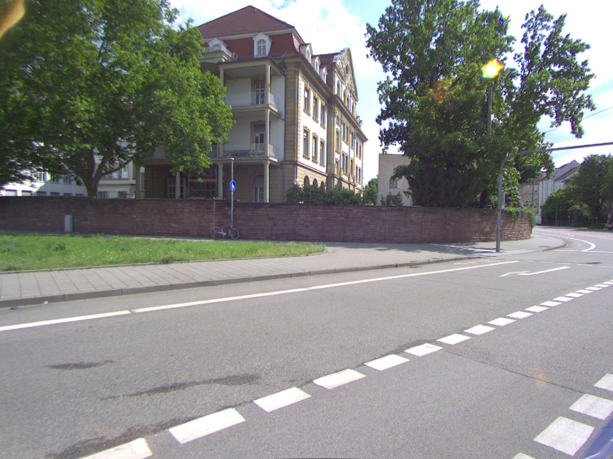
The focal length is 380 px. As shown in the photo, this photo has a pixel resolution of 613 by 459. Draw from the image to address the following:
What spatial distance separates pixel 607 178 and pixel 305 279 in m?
90.1

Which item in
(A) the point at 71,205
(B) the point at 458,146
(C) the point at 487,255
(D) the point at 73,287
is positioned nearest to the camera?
(D) the point at 73,287

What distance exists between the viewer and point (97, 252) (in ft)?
42.4

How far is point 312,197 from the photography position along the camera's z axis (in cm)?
2275

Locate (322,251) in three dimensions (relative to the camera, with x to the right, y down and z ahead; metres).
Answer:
(0.68, 0.88, 16.05)

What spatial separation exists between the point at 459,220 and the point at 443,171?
4.01 m

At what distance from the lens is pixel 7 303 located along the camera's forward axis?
697cm

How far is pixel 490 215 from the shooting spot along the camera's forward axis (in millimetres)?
27039

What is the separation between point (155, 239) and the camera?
2032 cm

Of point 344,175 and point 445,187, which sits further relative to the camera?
point 344,175

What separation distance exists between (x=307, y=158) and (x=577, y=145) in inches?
947

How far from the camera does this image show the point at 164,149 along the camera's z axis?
2441 cm

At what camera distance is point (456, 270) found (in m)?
12.2

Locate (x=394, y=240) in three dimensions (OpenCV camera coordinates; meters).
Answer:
(5.55, 0.68, 23.76)

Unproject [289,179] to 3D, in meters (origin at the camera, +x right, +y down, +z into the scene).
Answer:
(-1.54, -4.43, 35.06)

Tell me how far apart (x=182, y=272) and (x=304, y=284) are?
3223 mm

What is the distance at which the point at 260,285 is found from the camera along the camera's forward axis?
30.3 feet

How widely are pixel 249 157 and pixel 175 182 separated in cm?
782

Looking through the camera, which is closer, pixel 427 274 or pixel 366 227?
pixel 427 274

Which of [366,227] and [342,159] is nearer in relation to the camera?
[366,227]

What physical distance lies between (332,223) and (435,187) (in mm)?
7166

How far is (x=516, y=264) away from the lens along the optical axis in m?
14.2

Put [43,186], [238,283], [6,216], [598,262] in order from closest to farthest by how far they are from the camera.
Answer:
[238,283] → [598,262] → [6,216] → [43,186]
